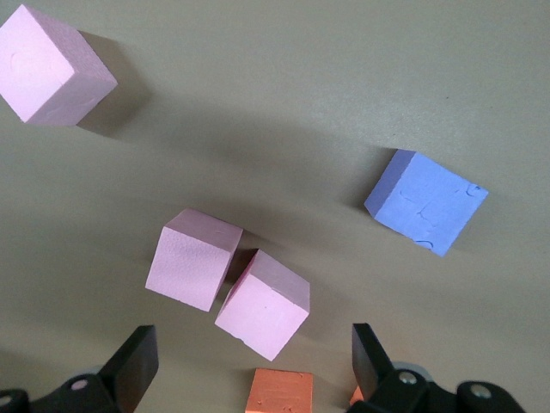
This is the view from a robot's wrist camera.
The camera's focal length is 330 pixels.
Query: Measuring the gap starting at the pink block at (x=198, y=243) and ending at the gripper, which direction would the ruler point, from the camera's view, left or right?
A) right
B) left
Result: A)
Query: Compared with the pink block at (x=198, y=243), does the pink foam cube at (x=266, y=305) have more room between it and the photo's bottom edge?
A) yes
B) no
Result: B)
